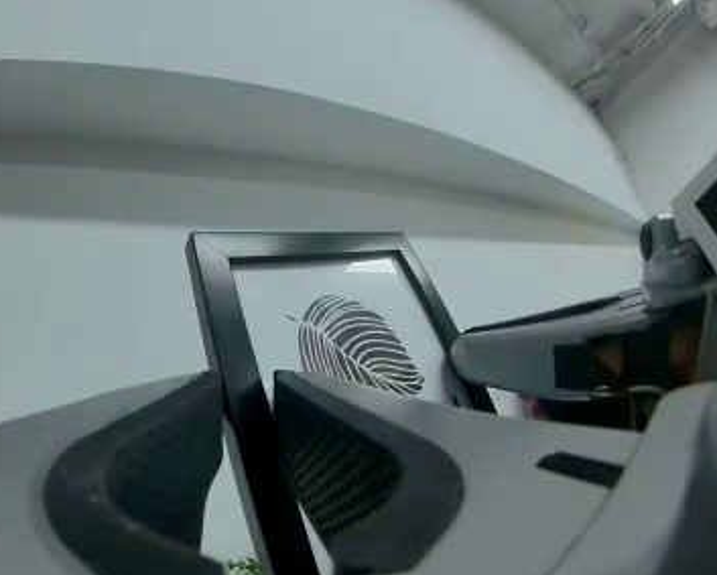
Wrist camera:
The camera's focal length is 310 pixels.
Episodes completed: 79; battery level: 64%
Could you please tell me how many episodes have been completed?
79 episodes

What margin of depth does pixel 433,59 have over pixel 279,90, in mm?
268

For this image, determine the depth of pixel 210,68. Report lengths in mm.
304

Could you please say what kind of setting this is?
Indoors, in front of a white wall

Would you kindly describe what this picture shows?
A robot gripper's dark-padded fingers are around the side of a black frame containing a leaf print, with another robotic arm at the right and a white wall behind.

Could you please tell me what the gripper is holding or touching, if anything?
A black picture frame

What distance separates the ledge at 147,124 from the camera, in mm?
342

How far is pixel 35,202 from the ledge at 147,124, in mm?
214

